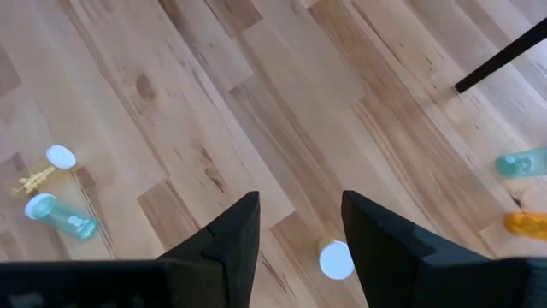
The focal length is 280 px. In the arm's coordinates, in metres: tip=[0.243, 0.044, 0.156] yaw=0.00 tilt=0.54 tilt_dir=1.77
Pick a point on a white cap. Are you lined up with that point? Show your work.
White cap: at (60, 155)
Going straight down, the gripper lands at: (309, 201)
Error right in the picture ≈ -0.254 m
Error up in the picture ≈ 0.045 m
Picture right, in the arm's axes = (cos(yaw), sin(yaw)) = (cos(0.00), sin(0.00)) = (1.000, 0.000)
Picture up, in the arm's axes = (-sin(yaw), cos(yaw)) = (0.000, 1.000)
Move = error right × picture right + error up × picture up = -0.254 × (1.000, 0.000) + 0.045 × (0.000, 1.000) = (-0.254, 0.045) m
New position = tip + move = (0.243, 0.044) + (-0.254, 0.045) = (-0.011, 0.089) m
Length of the move = √((-0.254)² + 0.045²) = 0.258 m
Lined up (within 0.02 m)? 0.258 ≥ 0.02, so no
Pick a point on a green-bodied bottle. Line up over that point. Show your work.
Green-bodied bottle: at (523, 163)
Going straight down, the gripper lands at: (309, 201)
Error right in the picture ≈ 0.208 m
Error up in the picture ≈ 0.037 m
Picture right, in the arm's axes = (cos(yaw), sin(yaw)) = (cos(0.00), sin(0.00)) = (1.000, 0.000)
Picture up, in the arm's axes = (-sin(yaw), cos(yaw)) = (0.000, 1.000)
Move = error right × picture right + error up × picture up = 0.208 × (1.000, 0.000) + 0.037 × (0.000, 1.000) = (0.208, 0.037) m
New position = tip + move = (0.243, 0.044) + (0.208, 0.037) = (0.451, 0.081) m
Length of the move = √(0.208² + 0.037²) = 0.211 m
Lined up already (within 0.02 m)? 0.211 ≥ 0.02, so no
